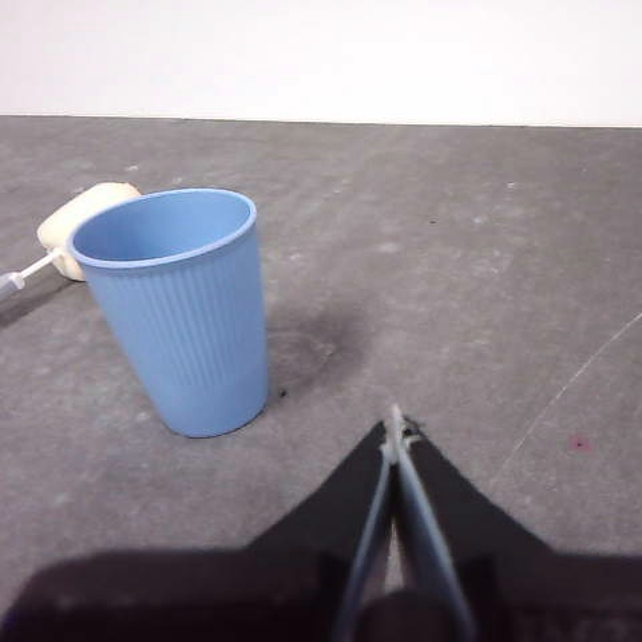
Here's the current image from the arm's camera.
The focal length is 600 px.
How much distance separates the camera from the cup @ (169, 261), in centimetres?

24.6 centimetres

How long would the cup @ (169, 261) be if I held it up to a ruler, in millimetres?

123 millimetres

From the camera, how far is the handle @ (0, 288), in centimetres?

41.8 centimetres

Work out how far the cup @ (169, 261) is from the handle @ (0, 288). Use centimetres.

24.9 centimetres

